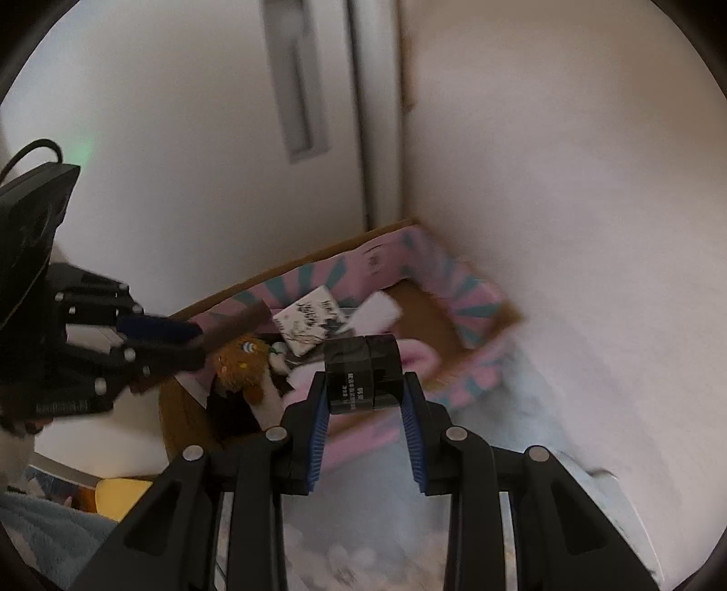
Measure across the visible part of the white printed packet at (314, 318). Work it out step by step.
Actual span: about 6.7 cm
Edge pixels: (283, 338), (337, 304)
Span in pixels = sqrt((337 - 283)^2 + (338 - 304)^2) = 64 px
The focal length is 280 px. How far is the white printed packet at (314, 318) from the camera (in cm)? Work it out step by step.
Depth = focal length * actual span / span in pixels = 280 * 6.7 / 64 = 29.3 cm
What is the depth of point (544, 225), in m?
0.199
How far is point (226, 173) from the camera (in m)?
0.244
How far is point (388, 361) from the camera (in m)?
0.118
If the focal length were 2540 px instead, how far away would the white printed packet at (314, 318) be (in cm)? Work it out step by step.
Depth = focal length * actual span / span in pixels = 2540 * 6.7 / 64 = 265.9 cm
